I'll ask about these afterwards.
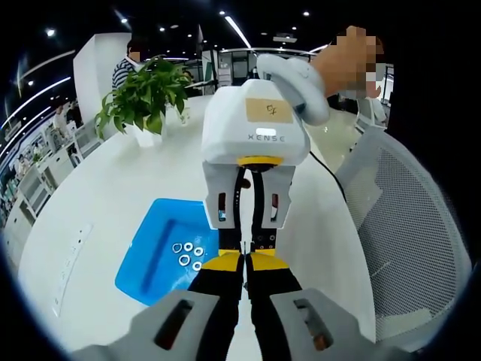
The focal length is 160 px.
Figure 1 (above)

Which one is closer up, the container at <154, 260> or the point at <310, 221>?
The container at <154, 260>
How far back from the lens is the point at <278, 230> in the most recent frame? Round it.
10 inches
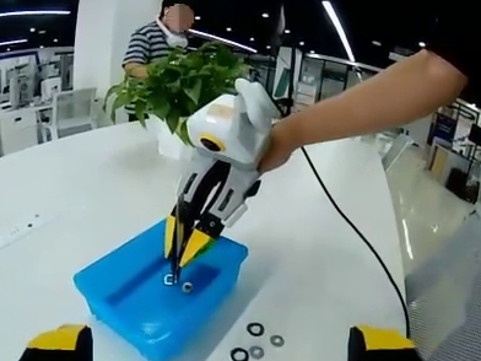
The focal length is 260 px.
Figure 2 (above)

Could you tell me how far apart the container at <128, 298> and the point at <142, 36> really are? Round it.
59 inches
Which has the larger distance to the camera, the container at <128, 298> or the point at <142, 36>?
The point at <142, 36>
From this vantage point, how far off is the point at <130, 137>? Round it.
36 inches
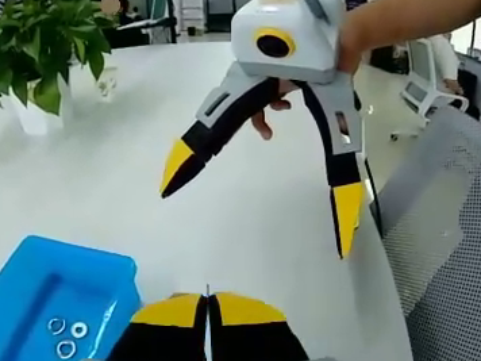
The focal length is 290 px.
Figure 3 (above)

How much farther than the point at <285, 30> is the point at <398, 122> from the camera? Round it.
94 inches
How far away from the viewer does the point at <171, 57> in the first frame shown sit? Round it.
152 inches
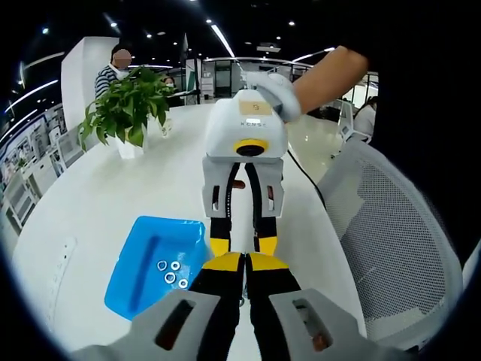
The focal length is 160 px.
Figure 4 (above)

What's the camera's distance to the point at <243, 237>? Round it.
10 inches
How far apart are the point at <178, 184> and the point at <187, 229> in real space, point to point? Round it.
7 inches
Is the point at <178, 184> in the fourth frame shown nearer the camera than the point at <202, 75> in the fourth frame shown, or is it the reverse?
The point at <178, 184> in the fourth frame shown
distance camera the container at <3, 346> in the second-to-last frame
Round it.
6 inches
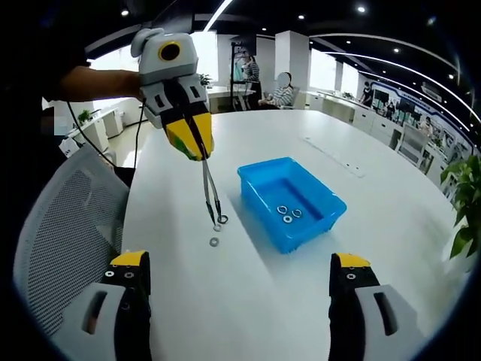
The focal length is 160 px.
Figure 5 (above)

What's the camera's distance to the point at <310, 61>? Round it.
137 inches
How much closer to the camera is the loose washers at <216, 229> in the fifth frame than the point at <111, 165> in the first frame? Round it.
9 inches
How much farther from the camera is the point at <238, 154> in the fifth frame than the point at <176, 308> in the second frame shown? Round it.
7 inches
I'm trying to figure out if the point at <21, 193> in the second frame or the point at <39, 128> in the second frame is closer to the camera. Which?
The point at <21, 193> in the second frame
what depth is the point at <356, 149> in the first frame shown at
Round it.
12 inches
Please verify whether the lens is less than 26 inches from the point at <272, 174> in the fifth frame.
Yep
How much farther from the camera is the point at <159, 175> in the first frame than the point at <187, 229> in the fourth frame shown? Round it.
6 inches
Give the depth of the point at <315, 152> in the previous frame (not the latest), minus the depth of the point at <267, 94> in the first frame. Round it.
89 inches
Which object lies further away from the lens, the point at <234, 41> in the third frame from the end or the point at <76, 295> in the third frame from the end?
The point at <76, 295> in the third frame from the end
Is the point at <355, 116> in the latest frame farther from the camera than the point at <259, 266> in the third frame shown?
Yep
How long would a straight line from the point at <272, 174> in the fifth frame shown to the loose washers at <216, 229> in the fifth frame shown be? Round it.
6 inches
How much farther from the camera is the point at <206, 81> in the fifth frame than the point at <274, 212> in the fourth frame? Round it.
98 inches
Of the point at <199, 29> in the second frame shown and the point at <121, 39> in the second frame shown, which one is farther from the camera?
The point at <199, 29> in the second frame shown
